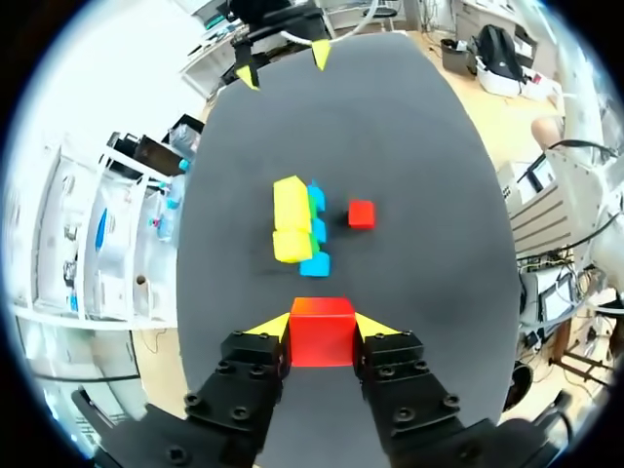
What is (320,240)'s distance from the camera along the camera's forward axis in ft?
0.915

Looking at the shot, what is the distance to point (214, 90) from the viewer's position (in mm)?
2157

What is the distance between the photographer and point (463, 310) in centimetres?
21.5

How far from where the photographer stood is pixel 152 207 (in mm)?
1253

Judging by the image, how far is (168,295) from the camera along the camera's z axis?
1231 mm

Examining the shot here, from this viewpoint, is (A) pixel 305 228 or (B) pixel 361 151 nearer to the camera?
(A) pixel 305 228

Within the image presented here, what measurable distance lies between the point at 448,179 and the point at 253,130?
0.423 meters

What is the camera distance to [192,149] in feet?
5.330

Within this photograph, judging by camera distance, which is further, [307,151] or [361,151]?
[307,151]

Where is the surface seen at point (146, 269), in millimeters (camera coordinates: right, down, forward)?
(-1589, 286, 1350)

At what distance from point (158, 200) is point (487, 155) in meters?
1.827

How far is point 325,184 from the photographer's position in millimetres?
320

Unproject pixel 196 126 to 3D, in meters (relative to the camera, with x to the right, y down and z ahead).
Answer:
(-1.334, -1.196, 1.654)

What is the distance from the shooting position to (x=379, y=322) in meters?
0.251

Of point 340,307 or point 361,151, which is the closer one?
point 340,307

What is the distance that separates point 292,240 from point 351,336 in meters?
0.143

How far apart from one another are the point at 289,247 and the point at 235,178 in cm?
27.0
